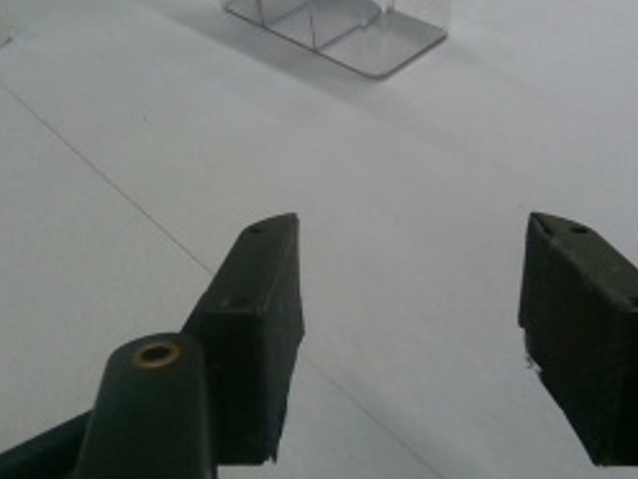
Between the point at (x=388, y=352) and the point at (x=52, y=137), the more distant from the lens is the point at (x=52, y=137).
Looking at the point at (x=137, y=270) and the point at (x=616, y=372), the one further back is the point at (x=137, y=270).
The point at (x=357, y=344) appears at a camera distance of 17 centimeters.
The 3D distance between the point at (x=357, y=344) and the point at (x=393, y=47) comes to 15 centimeters.
